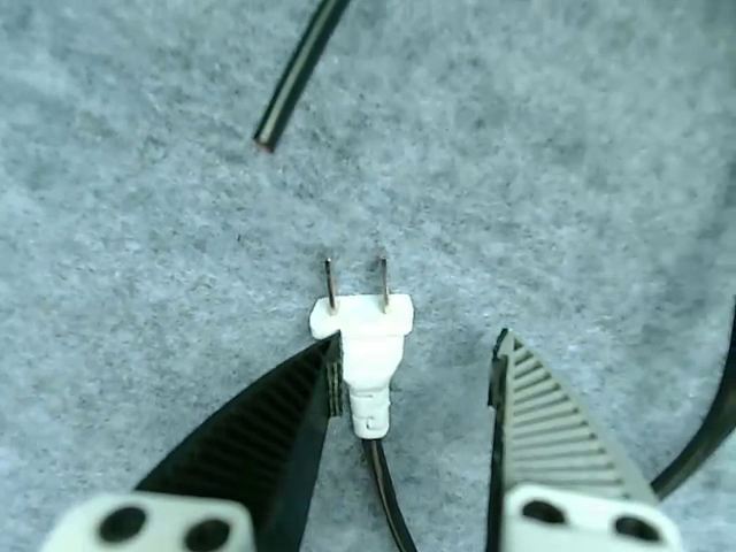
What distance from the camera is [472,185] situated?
12.4 cm

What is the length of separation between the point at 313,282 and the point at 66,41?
7.6cm

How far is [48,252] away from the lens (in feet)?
0.428

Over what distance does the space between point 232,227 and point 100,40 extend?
0.048 m

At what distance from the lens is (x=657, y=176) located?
123mm

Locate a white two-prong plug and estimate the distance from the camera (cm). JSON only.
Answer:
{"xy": [362, 336], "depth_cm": 13.4}

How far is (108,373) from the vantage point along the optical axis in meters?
0.146

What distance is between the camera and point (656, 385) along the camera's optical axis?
14.9cm

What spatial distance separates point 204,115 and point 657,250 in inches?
4.51

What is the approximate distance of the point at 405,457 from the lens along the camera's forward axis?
158 mm

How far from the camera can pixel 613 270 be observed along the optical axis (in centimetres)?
13.4

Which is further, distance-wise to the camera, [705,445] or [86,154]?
[705,445]

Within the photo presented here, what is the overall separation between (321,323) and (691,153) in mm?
98

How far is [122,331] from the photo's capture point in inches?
5.51

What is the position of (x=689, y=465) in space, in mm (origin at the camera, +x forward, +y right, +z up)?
(153, 94, -55)

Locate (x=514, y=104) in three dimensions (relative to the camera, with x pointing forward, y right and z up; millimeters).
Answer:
(117, 33, 39)

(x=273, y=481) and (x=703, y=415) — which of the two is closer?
(x=273, y=481)

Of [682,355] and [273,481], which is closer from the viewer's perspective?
[273,481]
